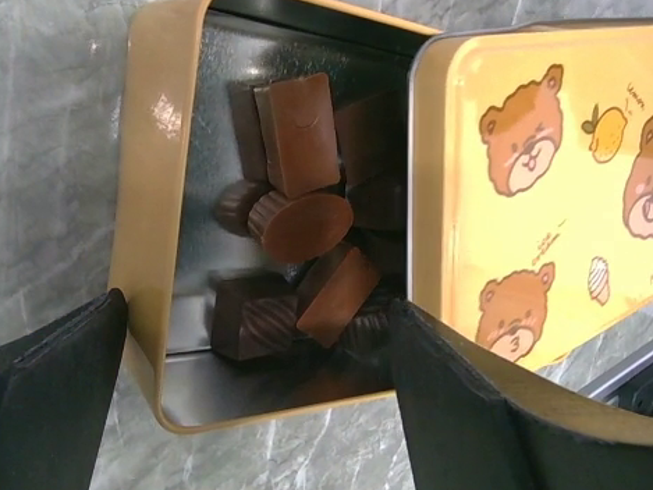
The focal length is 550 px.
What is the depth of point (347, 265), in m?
0.187
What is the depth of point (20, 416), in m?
0.091
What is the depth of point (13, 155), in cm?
15.1
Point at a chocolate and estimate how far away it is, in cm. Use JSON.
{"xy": [294, 107], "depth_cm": 16.1}
